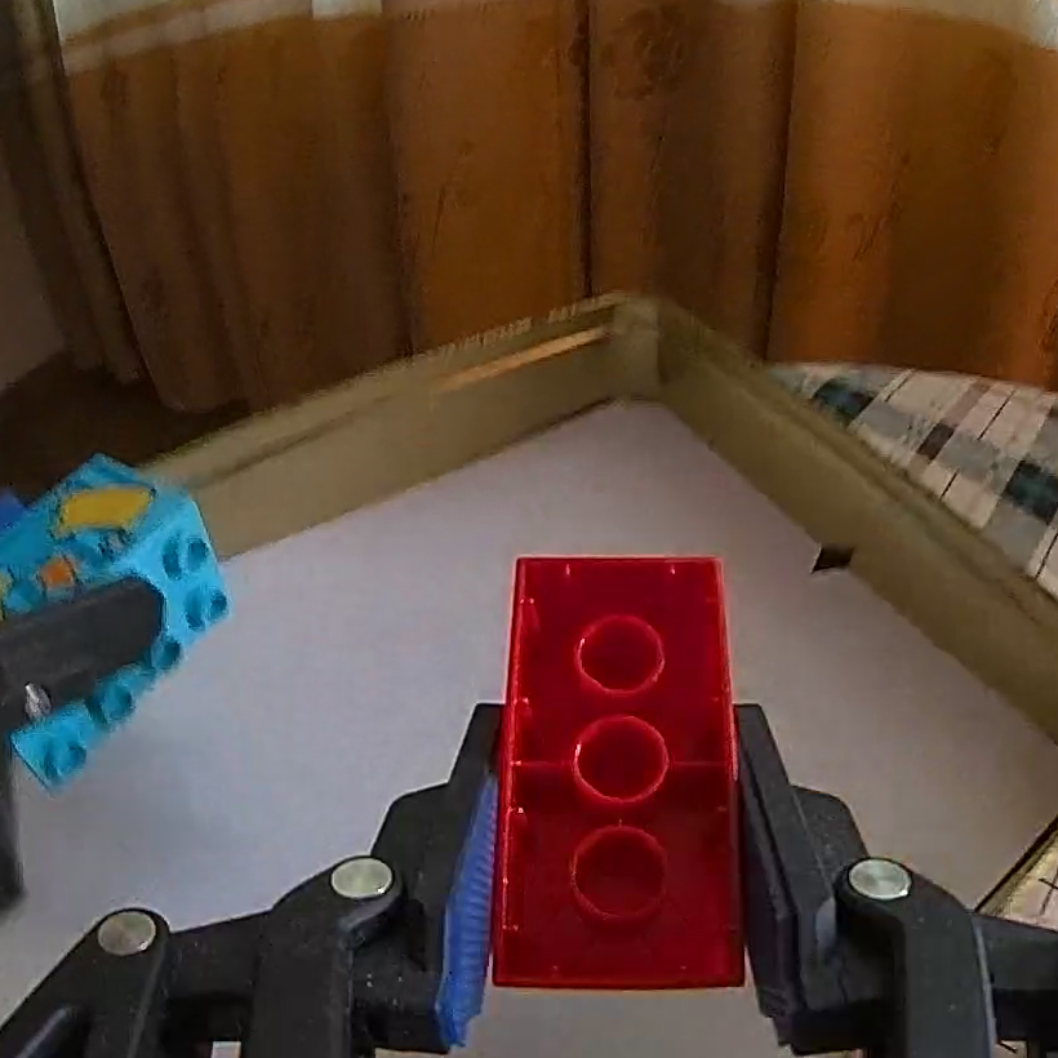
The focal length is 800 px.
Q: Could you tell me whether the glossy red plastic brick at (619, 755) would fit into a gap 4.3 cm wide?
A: yep
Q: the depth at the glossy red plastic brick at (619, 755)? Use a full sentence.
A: Seen from the camera, the glossy red plastic brick at (619, 755) lies at a depth of 104 mm.
